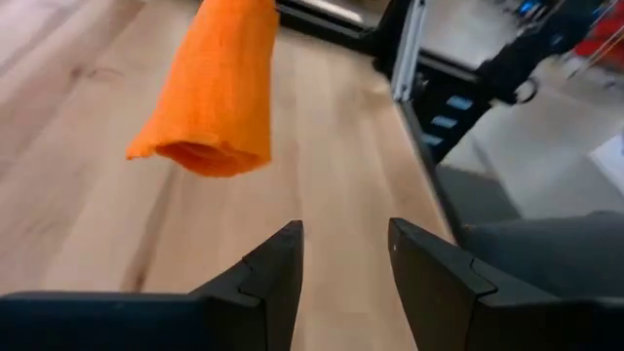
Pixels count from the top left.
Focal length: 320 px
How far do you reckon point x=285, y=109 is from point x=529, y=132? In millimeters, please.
2893 mm
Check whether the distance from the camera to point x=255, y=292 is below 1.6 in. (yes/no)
no
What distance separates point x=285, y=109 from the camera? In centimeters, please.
31.8 cm
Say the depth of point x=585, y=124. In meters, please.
3.120 m
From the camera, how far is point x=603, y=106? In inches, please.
146.0 in
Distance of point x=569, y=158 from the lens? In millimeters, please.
2497 mm
